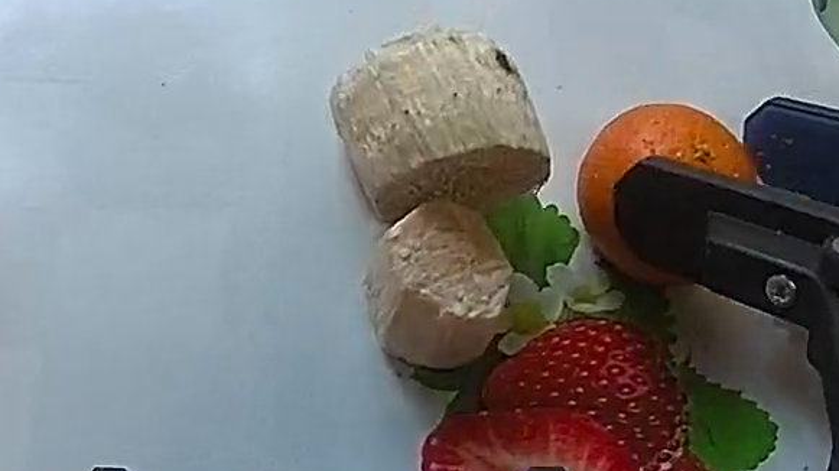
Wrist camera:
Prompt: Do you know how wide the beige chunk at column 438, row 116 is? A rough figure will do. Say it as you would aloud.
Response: Thirty-four millimetres.

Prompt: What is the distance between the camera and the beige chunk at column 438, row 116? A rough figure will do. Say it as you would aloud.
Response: One hundred forty-seven millimetres.

